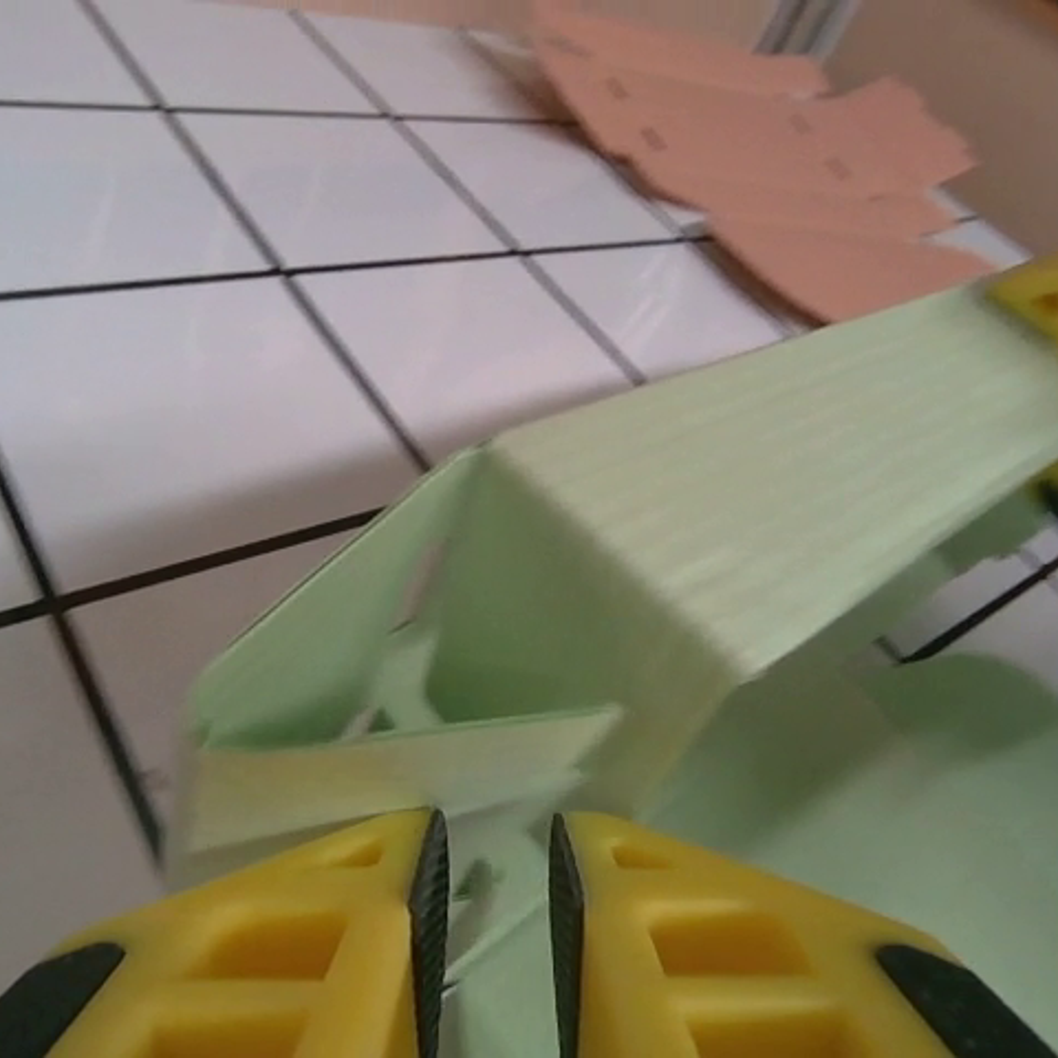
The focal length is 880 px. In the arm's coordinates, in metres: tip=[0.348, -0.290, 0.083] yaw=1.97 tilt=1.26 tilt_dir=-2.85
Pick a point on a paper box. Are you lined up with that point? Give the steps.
Paper box: at (611, 611)
Spot straight below the gripper: (500, 851)
Error right in the picture: about 0.002 m
Error up in the picture: about 0.013 m
Picture right, in the arm's axes = (cos(yaw), sin(yaw)) = (cos(1.97), sin(1.97)) = (-0.389, 0.921)
Picture up, in the arm's axes = (-sin(yaw), cos(yaw)) = (-0.921, -0.389)
Move = error right * picture right + error up * picture up = 0.002 * (-0.389, 0.921) + 0.013 * (-0.921, -0.389) = (-0.013, -0.003) m
New position = tip + move = (0.348, -0.290) + (-0.013, -0.003) = (0.335, -0.293) m
Distance to move = sqrt((-0.013)^2 + (-0.003)^2) = 0.013 m
Lined up (within 0.02 m)? 0.013 < 0.02, so yes
